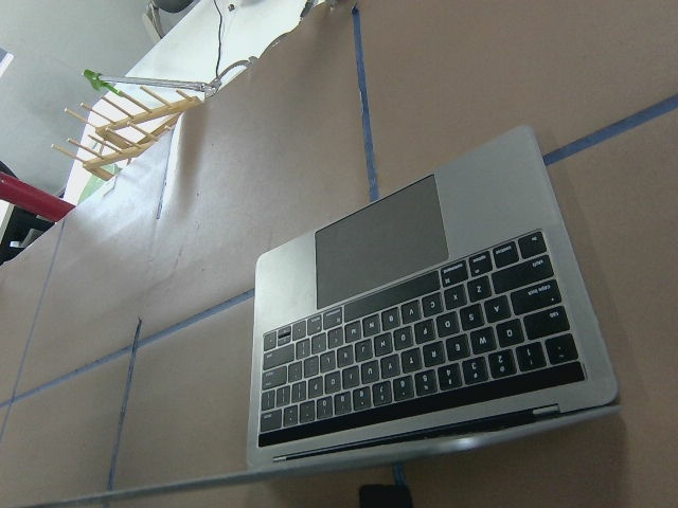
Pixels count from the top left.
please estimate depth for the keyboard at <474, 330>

~33.9 centimeters.

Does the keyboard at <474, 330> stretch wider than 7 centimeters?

Yes.

